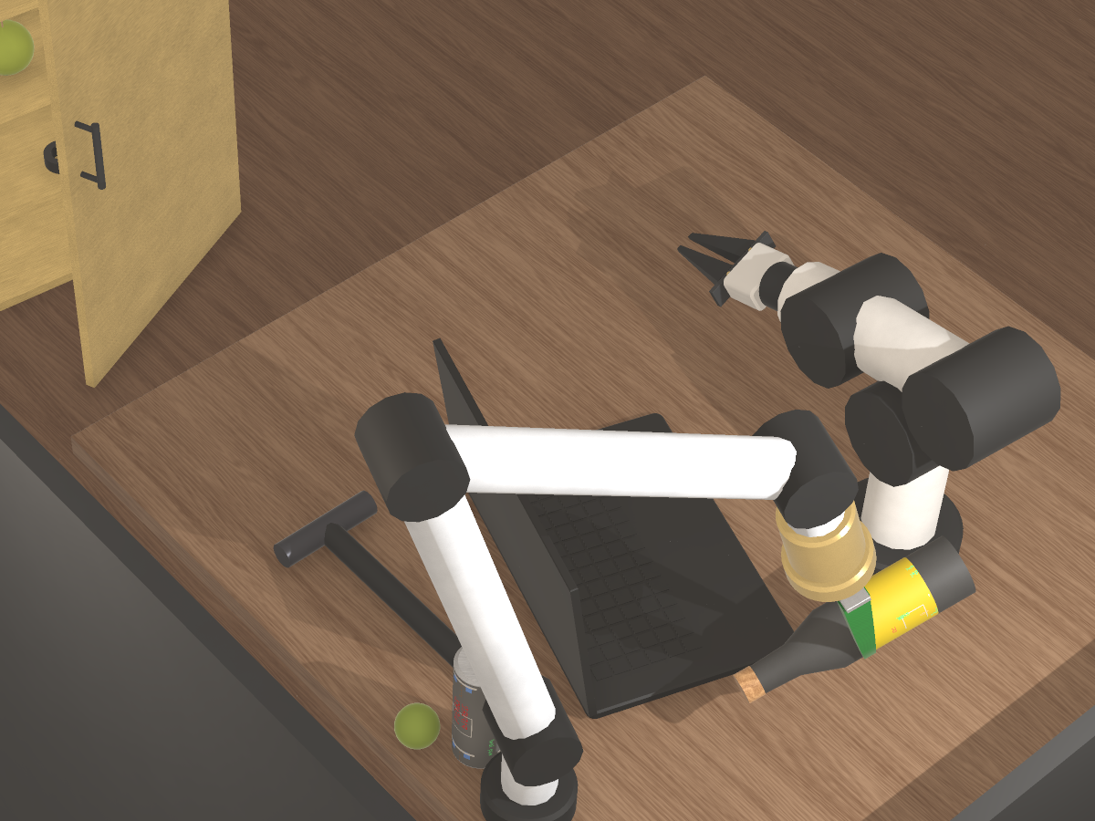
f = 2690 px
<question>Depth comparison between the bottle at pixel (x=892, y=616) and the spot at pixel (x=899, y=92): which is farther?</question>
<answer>The spot at pixel (x=899, y=92) is the more distant one.</answer>
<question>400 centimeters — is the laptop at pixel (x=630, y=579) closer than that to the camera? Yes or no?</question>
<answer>yes</answer>
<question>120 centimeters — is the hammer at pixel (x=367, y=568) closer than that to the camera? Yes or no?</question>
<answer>no</answer>
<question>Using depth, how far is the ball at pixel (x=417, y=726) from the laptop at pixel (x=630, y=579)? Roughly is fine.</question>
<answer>Estimated: 29 centimeters.</answer>
